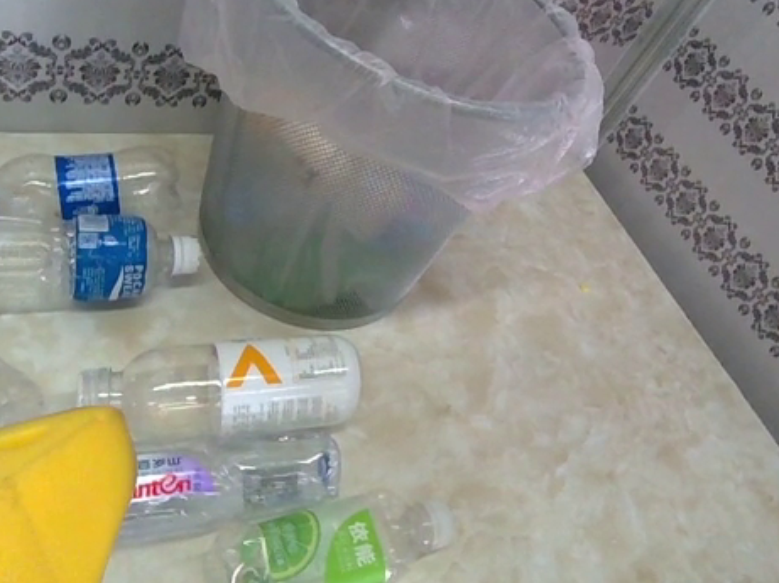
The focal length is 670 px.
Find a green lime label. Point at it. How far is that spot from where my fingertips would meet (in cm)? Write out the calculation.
Where the fingertips would meet: at (464, 445), depth ≈ 9.4 cm
Green lime label: at (291, 536), depth ≈ 40.2 cm
Forward = object depth − fingertip depth = 40.2 − 9.4 = 30.8 cm
Right of the fingertips ≈ -10.3 cm
Down from the fingertips ≈ 16.9 cm
Total distance = √(forward² + right² + down²) = √(30.8² + (-10.3)² + 16.9²) = 36.6 cm
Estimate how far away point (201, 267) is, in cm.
56.9
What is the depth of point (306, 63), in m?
0.38
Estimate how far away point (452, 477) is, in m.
0.54
